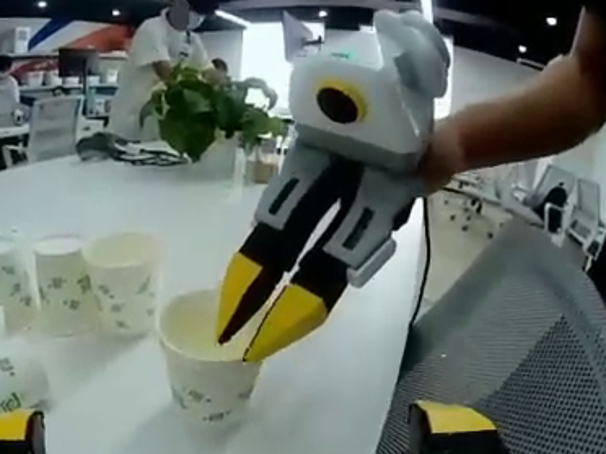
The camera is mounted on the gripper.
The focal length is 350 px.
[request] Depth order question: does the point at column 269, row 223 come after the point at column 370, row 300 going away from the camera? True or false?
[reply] false
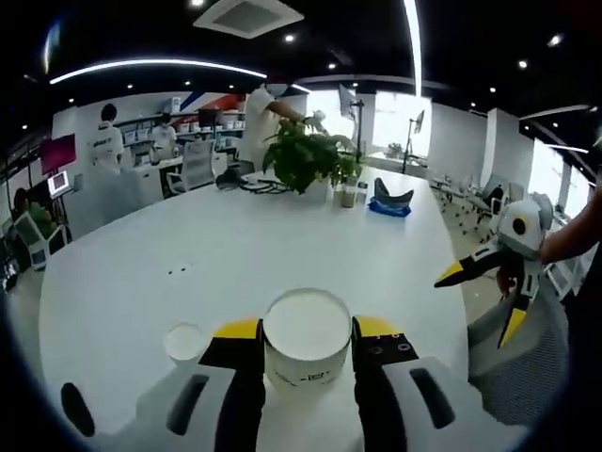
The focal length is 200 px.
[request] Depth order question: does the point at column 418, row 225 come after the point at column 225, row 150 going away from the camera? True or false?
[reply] false
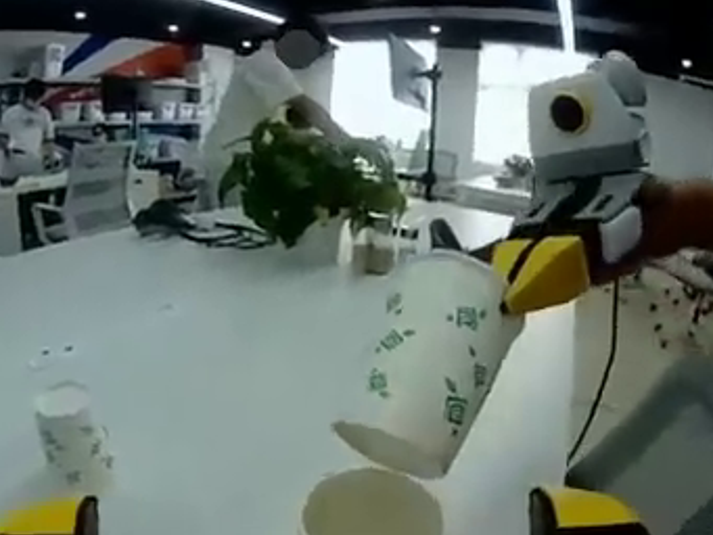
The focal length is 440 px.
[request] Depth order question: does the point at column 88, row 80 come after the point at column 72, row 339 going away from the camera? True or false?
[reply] true
